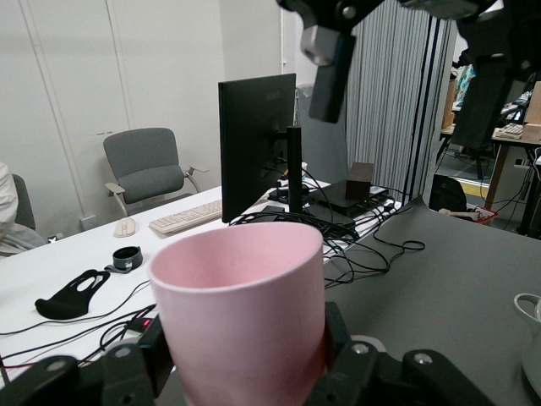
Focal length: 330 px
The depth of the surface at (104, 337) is 65 cm.
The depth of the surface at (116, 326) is 68 cm.
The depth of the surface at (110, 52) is 194 cm.
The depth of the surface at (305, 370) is 11 cm.
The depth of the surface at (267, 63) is 221 cm.
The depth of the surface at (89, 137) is 199 cm.
